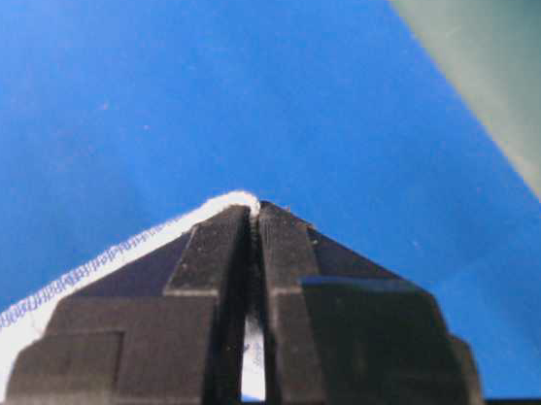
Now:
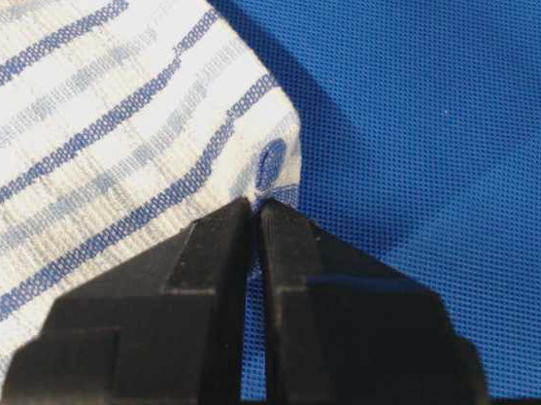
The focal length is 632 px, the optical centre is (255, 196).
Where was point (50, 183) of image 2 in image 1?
hidden
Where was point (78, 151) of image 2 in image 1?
hidden
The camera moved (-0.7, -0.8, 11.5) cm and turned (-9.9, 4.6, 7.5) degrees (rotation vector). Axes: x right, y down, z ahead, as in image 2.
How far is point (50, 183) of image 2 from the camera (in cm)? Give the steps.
Match in image 1: hidden, so can't triangulate
Depth by eye ≈ 16.8 cm
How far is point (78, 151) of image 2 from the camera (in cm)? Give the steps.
Match in image 1: hidden, so can't triangulate
Depth by eye ≈ 17.0 cm
